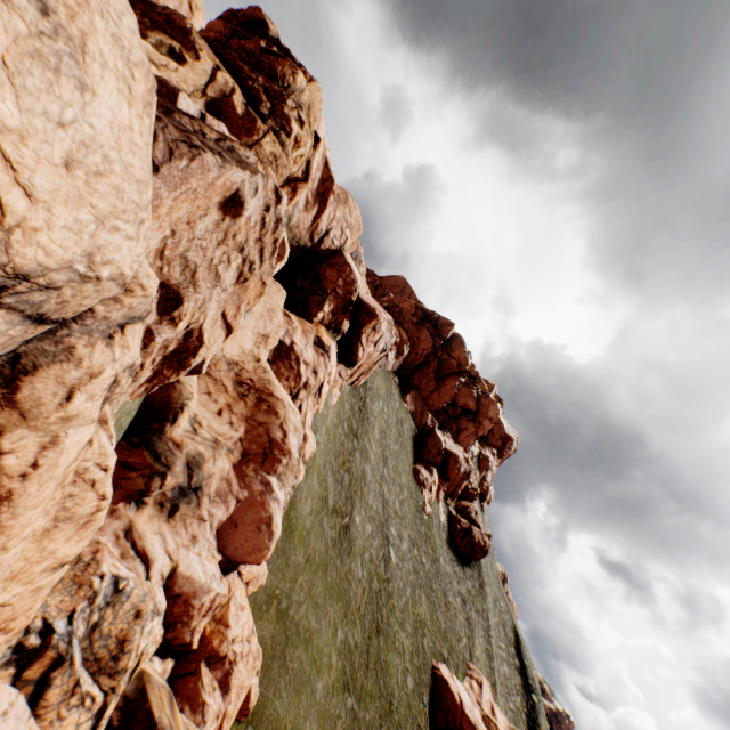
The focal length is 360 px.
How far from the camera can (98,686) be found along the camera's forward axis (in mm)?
7344

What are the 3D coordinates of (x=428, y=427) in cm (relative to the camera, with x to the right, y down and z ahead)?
(877, 862, 5059)

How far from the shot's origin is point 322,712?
1873cm

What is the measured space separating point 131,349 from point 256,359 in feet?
37.9

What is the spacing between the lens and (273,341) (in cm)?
1716

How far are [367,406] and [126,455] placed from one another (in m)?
25.3

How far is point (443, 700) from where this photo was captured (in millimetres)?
29312

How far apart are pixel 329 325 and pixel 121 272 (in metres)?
20.6

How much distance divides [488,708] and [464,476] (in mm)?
24288

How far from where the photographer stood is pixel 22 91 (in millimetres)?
2094

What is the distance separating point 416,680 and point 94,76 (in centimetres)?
3750

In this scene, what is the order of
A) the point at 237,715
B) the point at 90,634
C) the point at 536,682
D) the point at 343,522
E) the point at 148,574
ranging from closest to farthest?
the point at 90,634, the point at 148,574, the point at 237,715, the point at 343,522, the point at 536,682

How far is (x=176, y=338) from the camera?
839 centimetres

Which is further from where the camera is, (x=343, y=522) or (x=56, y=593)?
(x=343, y=522)

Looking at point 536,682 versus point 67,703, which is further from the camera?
point 536,682

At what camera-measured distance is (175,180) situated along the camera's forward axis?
6230 mm

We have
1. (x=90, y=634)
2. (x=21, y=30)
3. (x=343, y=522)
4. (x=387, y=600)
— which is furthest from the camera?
(x=387, y=600)

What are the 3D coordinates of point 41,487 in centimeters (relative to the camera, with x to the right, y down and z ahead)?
(-327, 124, 369)

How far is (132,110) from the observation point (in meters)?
2.95

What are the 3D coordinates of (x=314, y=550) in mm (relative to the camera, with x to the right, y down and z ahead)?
(-2914, 10640, 20953)

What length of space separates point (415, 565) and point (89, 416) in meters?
38.4

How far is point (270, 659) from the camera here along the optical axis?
16094 mm
